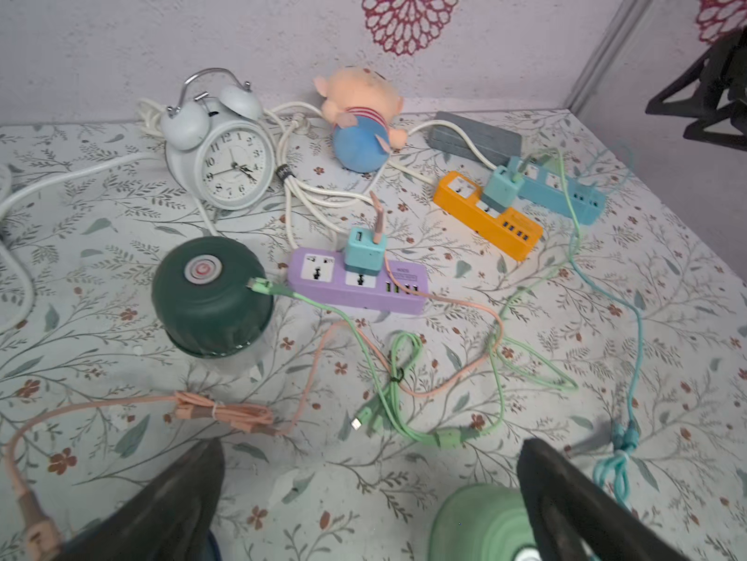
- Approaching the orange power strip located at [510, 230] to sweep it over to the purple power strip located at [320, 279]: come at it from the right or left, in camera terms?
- right
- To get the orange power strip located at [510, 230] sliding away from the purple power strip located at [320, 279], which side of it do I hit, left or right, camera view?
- left
